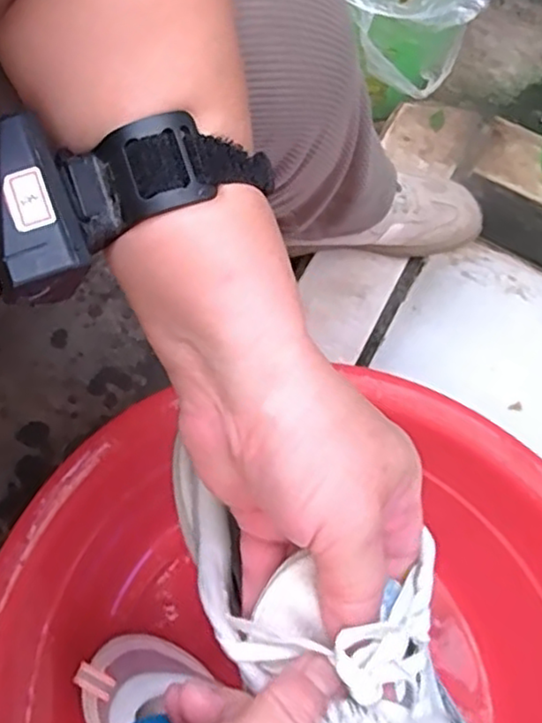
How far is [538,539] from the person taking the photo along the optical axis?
20.52 inches

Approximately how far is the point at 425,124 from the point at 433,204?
0.163 meters

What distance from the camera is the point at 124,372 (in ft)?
2.497

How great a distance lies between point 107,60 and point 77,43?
0.015 meters

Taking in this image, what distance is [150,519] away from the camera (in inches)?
23.00

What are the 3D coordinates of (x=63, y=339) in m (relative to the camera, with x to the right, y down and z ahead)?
(-0.249, -0.030, 0.765)

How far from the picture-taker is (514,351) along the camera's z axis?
34.10 inches

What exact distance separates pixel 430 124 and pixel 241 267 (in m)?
0.669

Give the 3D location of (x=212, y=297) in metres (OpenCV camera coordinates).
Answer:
(-0.022, -0.024, 0.231)

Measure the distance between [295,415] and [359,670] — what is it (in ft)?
0.272

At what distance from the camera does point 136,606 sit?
602 mm

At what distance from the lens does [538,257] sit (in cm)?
88.7

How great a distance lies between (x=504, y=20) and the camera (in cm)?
101.8

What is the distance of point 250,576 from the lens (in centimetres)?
28.4

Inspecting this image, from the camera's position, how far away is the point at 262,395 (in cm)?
23.3

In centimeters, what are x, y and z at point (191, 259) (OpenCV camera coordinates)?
(-2.9, -3.8, 23.1)
